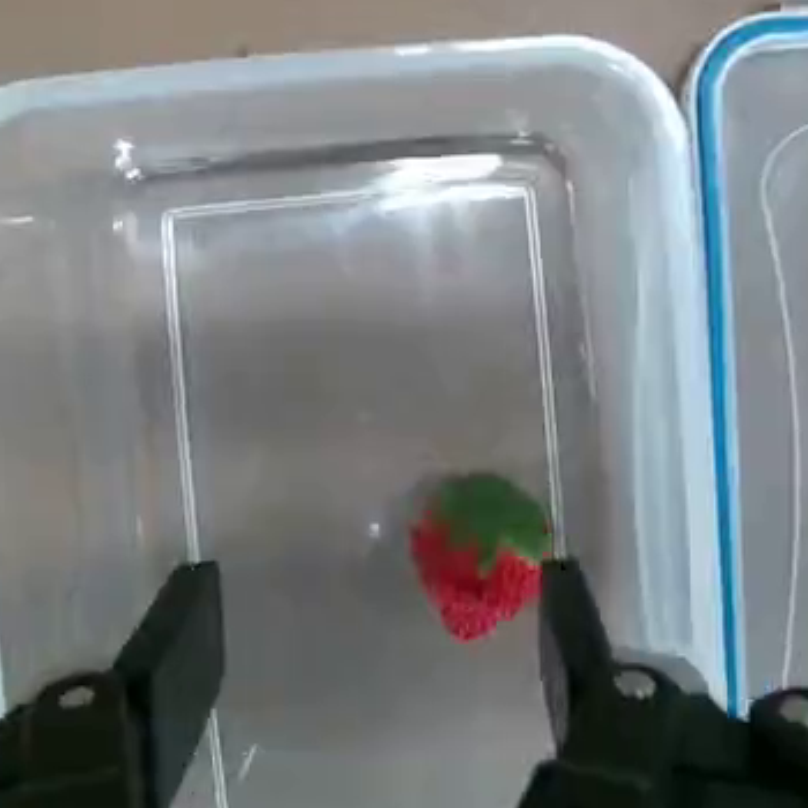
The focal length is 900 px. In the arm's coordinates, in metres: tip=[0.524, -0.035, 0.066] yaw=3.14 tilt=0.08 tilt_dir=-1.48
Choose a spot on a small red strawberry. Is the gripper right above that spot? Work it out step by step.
Small red strawberry: pixel (476, 569)
Where the gripper would land: (402, 495)
Error right in the picture: about 0.017 m
Error up in the picture: about -0.012 m
Picture right, in the arm's axes = (cos(yaw), sin(yaw)) = (cos(3.14), sin(3.14)) = (-1.000, 0.002)
Picture up, in the arm's axes = (-sin(yaw), cos(yaw)) = (-0.002, -1.000)
Move = error right * picture right + error up * picture up = 0.017 * (-1.000, 0.002) + (-0.012) * (-0.002, -1.000) = (-0.017, 0.012) m
Target = tip + move = (0.524, -0.035) + (-0.017, 0.012) = (0.507, -0.023) m
Distance to move = sqrt((-0.017)^2 + 0.012^2) = 0.021 m
Lined up (within 0.02 m)? 0.021 >= 0.02, so no
